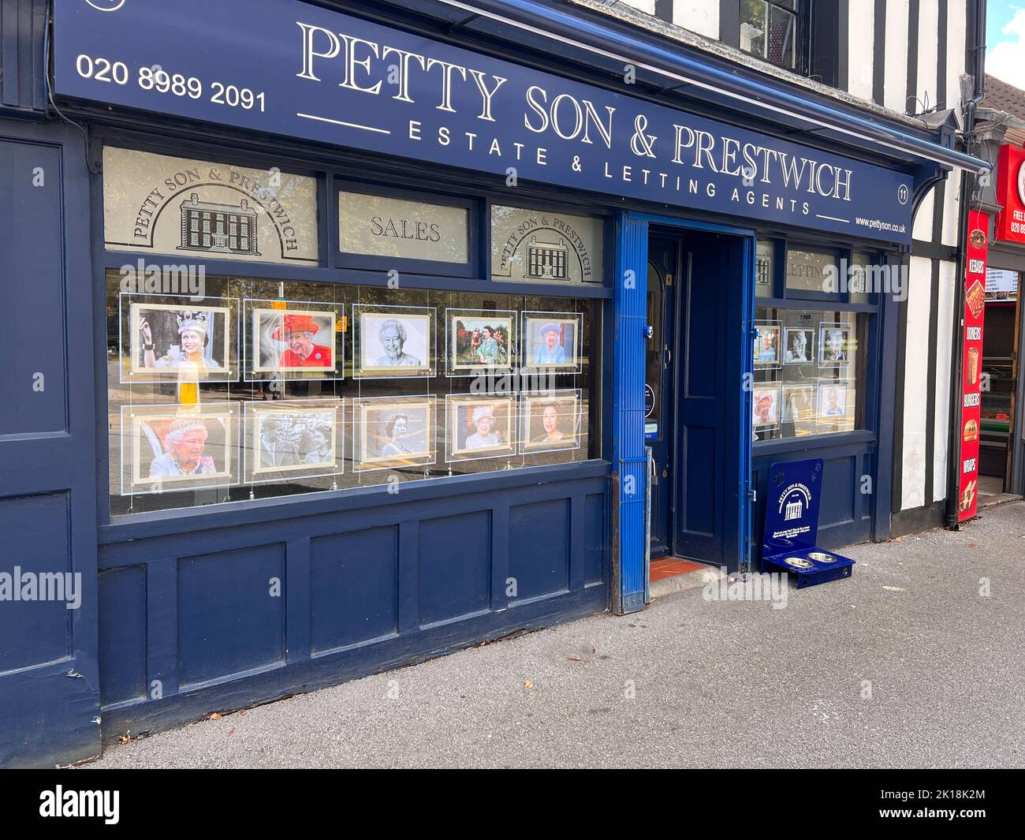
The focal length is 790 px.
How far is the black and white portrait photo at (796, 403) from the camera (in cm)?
694.1
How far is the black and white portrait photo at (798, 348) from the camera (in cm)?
691.8
